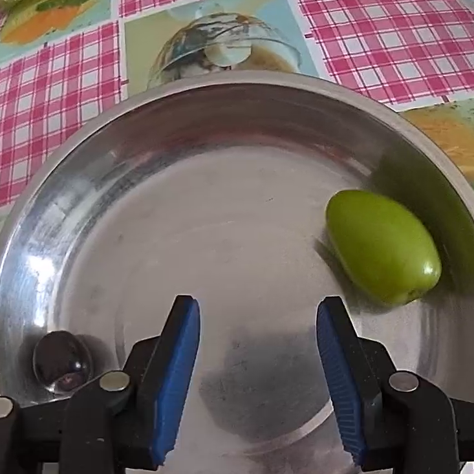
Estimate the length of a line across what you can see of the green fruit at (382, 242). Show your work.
Actual size: about 3.9 cm
Opposite edges: (345, 274), (415, 215)
Apparent size = sqrt((415 - 345)^2 + (274 - 215)^2) = 92 px
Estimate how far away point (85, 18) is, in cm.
25.9
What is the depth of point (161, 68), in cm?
23.3
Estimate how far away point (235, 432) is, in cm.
15.5
